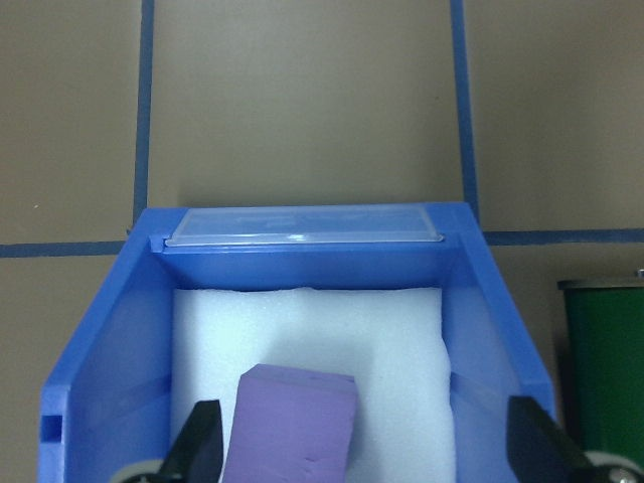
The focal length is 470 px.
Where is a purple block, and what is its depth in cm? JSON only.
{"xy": [292, 423], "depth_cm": 22.4}
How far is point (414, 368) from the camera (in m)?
0.285
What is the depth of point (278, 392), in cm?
22.7
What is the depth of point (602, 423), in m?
0.243
